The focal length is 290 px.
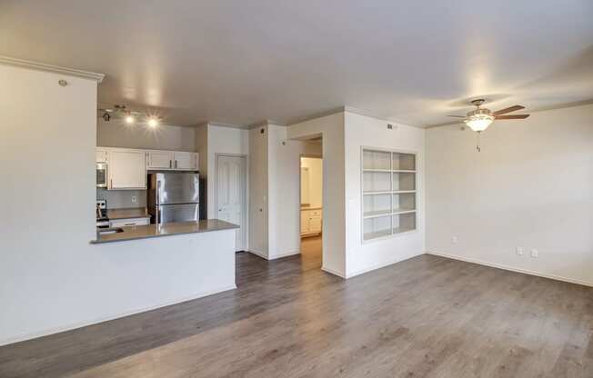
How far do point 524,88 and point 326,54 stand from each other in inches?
104

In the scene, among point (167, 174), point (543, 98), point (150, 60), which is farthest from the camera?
point (167, 174)

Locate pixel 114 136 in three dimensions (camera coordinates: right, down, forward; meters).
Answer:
(-3.32, -0.95, 5.23)

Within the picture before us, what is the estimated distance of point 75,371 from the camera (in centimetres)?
228

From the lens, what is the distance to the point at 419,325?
3.03 metres

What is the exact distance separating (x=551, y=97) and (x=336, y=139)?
2.89 metres

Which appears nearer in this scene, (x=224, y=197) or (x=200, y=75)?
(x=200, y=75)

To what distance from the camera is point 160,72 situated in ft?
9.75

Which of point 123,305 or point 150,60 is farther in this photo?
point 123,305

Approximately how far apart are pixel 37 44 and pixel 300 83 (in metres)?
2.38

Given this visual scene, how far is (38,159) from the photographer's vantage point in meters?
2.75

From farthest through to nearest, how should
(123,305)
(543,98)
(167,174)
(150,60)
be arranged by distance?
(167,174) → (543,98) → (123,305) → (150,60)

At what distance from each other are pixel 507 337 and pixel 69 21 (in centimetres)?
459

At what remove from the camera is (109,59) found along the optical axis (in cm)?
266

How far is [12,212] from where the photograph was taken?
2.64m

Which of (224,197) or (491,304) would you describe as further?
(224,197)

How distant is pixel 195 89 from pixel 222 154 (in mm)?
2209

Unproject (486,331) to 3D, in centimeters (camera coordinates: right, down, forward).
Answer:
(193, 145, 293)

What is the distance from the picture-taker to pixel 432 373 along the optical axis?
2291 mm

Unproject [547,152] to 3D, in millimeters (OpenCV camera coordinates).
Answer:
(3918, -574, 4473)

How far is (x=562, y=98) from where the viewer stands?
3871 mm

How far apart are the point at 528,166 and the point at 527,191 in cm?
40

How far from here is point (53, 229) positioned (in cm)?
280
